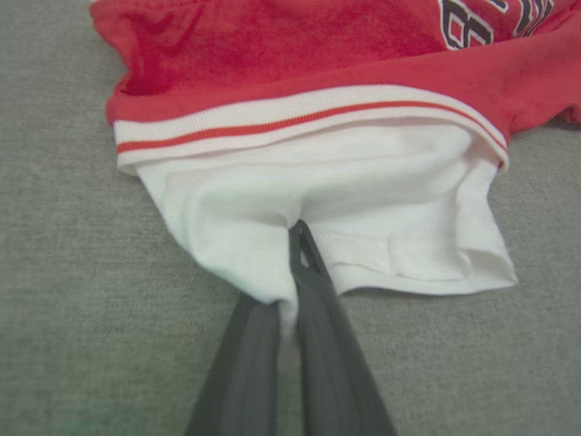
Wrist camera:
**i need the depth for the white cloth at (368, 199)
Use millimetres.**
108

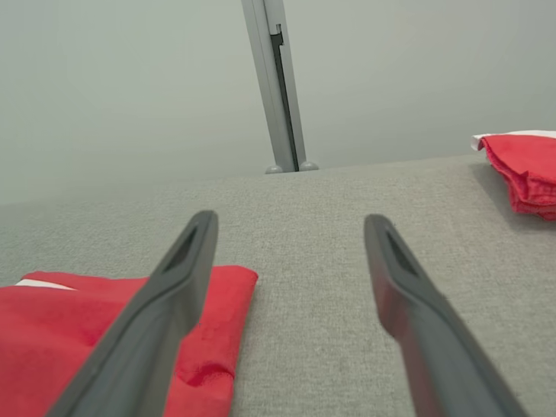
**i need the depth for the spot at pixel (501, 251)
Use millimetres.**
265

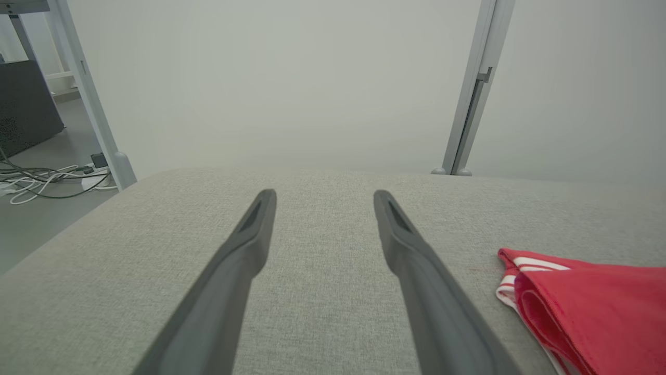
**i need the depth for the garment at (598, 307)
Use millimetres.**
156

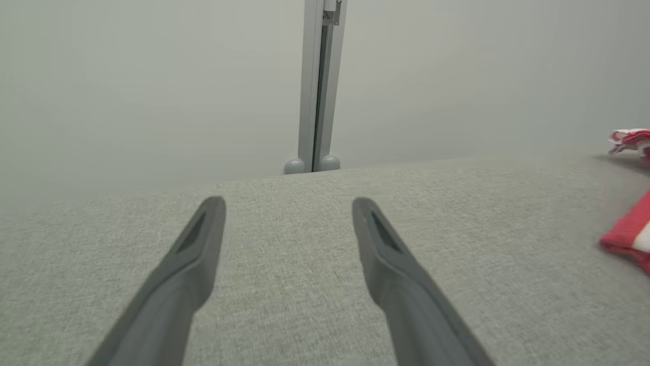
**i need the depth for the post at (319, 58)
Use millimetres.**
566

